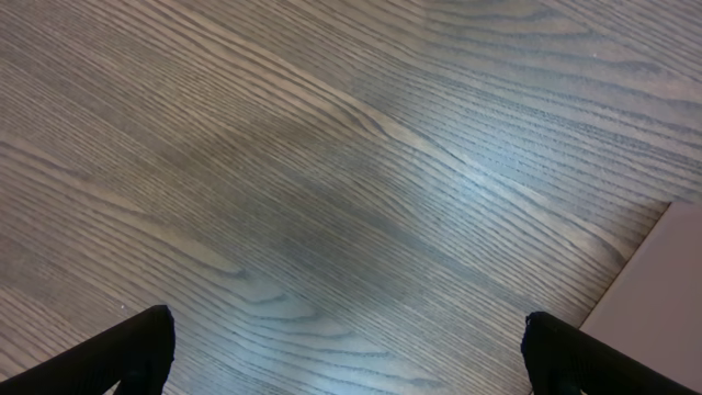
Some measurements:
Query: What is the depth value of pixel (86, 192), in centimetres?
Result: 29.5 cm
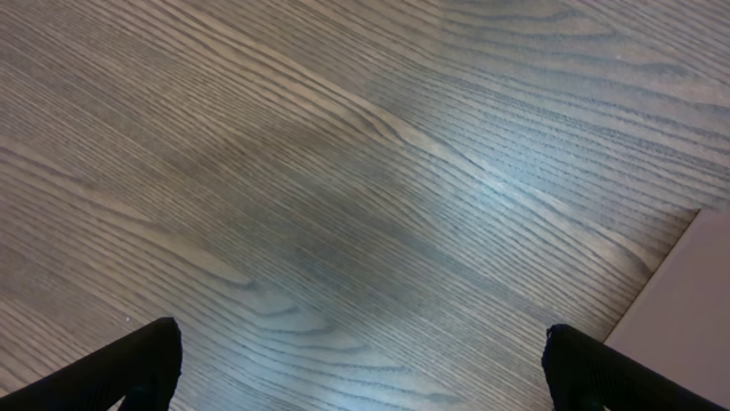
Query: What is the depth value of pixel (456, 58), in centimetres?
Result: 26.3 cm
